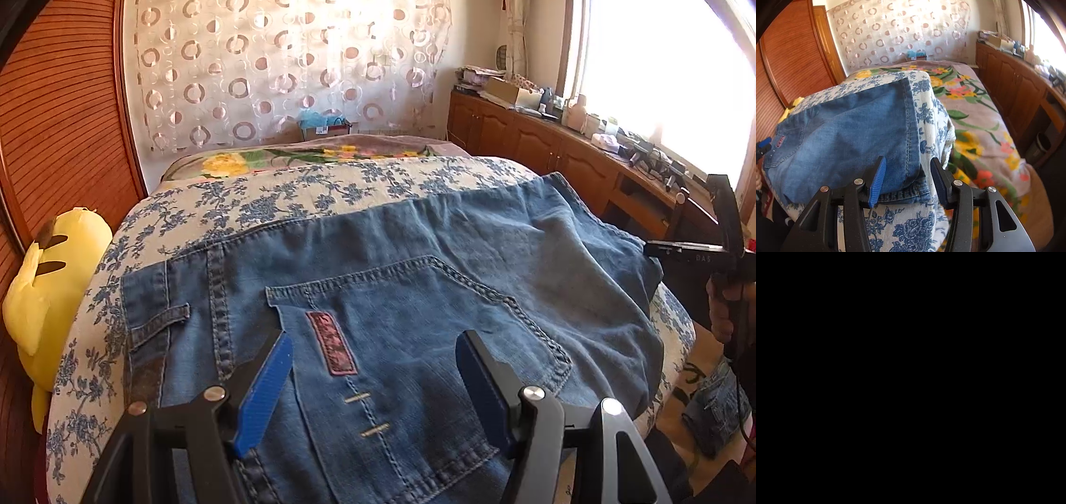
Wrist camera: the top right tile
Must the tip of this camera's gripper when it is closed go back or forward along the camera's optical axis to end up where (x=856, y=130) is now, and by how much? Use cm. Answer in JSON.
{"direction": "forward", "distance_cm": 4.9}

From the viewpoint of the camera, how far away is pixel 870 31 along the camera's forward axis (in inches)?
55.40

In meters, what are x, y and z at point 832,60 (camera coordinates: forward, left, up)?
(1.611, 1.384, 1.257)

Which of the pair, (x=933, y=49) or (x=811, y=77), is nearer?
(x=811, y=77)

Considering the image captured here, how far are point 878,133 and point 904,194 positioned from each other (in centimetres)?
9.5

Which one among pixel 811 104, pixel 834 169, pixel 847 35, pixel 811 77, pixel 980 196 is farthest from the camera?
pixel 847 35

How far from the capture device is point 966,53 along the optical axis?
1511 millimetres

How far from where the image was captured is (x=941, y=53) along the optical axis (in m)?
1.61

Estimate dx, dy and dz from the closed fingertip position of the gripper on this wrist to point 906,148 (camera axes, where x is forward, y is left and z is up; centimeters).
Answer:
(1.3, 0.3, 1.2)

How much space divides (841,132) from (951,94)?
0.70 m

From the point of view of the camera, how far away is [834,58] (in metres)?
1.64

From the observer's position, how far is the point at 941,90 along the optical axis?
0.76 m

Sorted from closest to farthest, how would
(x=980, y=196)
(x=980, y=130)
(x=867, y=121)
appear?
(x=980, y=196) → (x=867, y=121) → (x=980, y=130)

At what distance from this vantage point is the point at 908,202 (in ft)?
0.39

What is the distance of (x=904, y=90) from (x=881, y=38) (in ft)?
6.38

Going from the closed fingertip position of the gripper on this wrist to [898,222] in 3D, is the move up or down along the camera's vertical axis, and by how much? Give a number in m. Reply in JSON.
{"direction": "down", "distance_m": 0.071}

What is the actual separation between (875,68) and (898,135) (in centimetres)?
135.8

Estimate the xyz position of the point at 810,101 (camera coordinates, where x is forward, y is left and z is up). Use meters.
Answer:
(0.401, 0.447, 0.124)

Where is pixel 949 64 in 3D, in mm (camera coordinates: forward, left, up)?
(1082, -444, 673)

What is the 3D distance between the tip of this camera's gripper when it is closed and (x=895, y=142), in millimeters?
35

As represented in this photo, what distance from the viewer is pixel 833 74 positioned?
3.833 ft

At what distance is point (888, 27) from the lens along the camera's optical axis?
4.510 feet

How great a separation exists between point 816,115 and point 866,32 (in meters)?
2.01

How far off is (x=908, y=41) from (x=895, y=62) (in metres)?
0.46

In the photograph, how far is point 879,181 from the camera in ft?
0.29

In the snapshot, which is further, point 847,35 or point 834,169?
point 847,35
